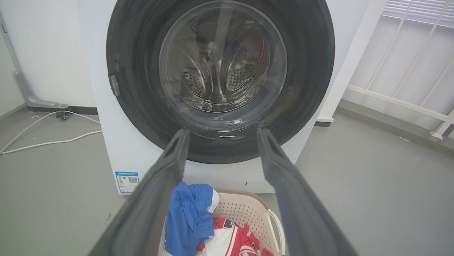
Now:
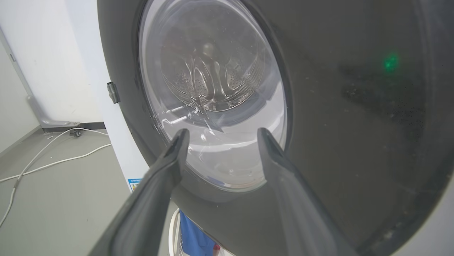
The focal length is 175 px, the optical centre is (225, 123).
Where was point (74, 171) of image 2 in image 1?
[58, 155]
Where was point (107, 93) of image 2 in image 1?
[108, 84]
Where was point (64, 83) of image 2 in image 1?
[56, 62]
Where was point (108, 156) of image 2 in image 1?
[95, 144]
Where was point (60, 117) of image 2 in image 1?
[48, 97]
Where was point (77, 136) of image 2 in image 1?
[64, 119]
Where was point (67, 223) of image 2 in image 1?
[46, 210]
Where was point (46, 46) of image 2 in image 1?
[42, 22]
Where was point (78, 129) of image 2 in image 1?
[65, 112]
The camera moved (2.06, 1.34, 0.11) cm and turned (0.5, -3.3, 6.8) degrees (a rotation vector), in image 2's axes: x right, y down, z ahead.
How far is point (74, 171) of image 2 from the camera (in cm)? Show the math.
In image 1: (58, 155)
Lens distortion: too large to triangulate
Depth ≈ 78.5 cm
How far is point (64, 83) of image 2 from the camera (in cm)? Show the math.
In image 1: (56, 62)
Lens distortion: too large to triangulate
Depth ≈ 91.0 cm
